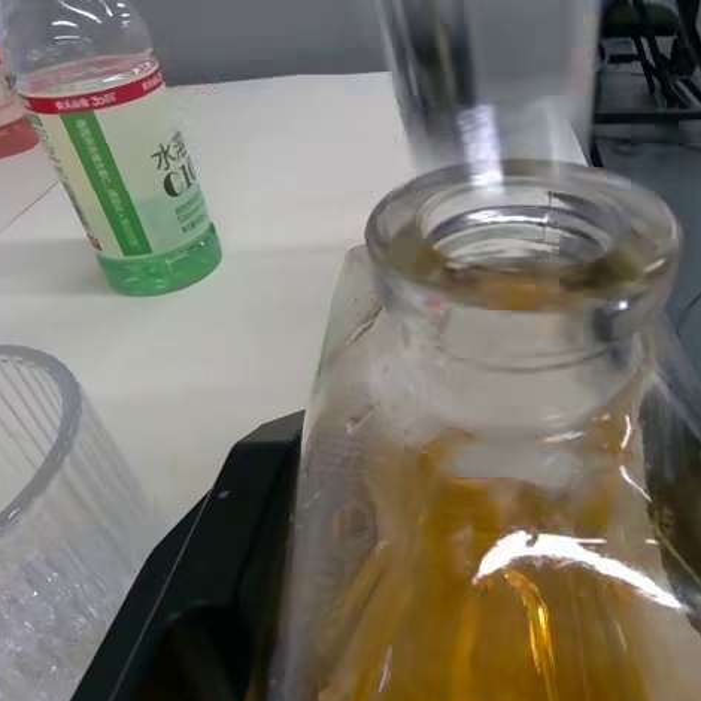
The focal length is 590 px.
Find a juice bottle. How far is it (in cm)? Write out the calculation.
Pixel: (114, 151)
Endpoints: (52, 159), (176, 112)
Size in the image = √((176 − 52)² + (159 − 112)²) = 133 px
Actual size ≈ 6.1 cm
Distance = focal length × actual size / size in the image = 590 × 6.1 / 133 = 27.1 cm
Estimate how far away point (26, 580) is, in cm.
9.6
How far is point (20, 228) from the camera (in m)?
0.38
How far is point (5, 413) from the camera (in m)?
0.13
